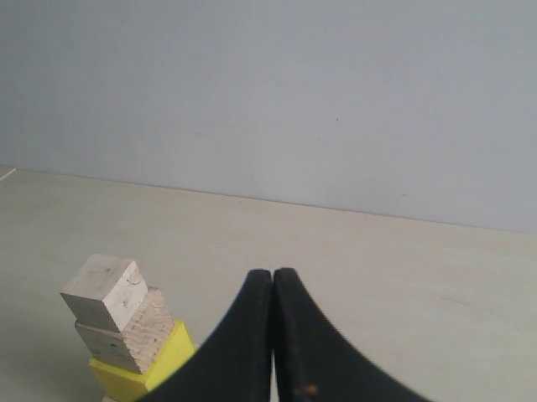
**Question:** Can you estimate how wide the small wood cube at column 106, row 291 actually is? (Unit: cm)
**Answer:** 5.3

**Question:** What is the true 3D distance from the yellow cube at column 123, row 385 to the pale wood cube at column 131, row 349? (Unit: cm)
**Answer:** 5.1

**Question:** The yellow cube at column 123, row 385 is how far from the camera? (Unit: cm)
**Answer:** 35.0

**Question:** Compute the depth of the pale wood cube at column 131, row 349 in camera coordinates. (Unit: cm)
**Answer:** 32.4

